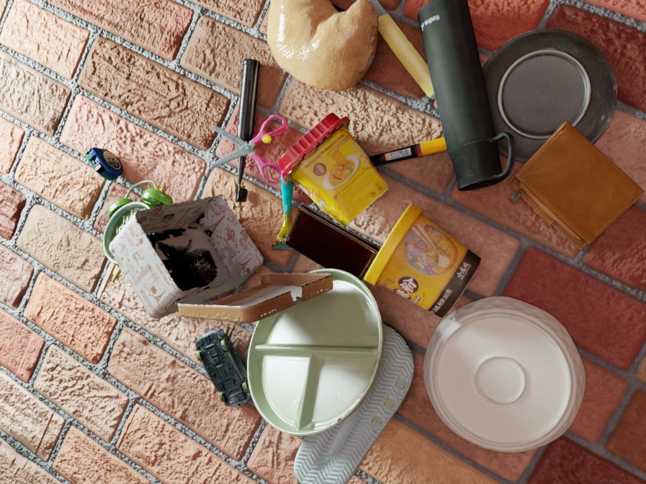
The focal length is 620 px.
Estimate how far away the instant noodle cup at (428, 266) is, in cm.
80.1
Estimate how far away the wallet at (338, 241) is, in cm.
84.7
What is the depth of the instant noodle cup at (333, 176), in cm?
83.5
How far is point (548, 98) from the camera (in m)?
0.785
